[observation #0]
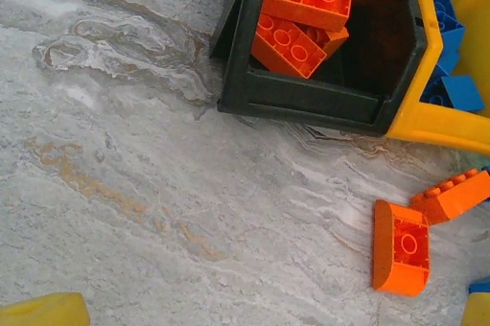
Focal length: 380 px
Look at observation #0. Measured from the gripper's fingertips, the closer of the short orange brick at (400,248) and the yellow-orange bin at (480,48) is the short orange brick.
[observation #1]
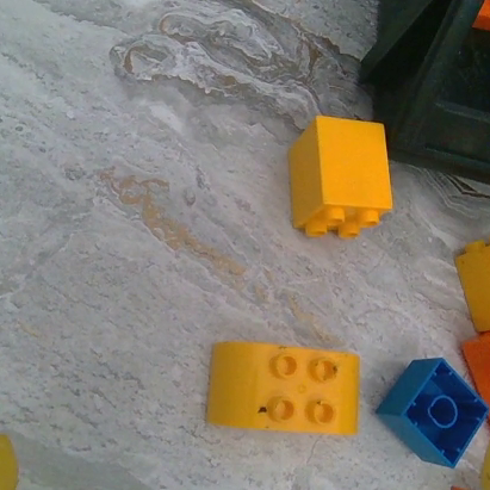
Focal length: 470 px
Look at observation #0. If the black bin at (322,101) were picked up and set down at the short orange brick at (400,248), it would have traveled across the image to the right.
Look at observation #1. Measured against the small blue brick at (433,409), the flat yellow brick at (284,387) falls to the left in the image.
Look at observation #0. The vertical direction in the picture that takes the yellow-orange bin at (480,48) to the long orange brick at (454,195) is down.
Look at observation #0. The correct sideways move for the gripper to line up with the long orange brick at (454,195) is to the right.
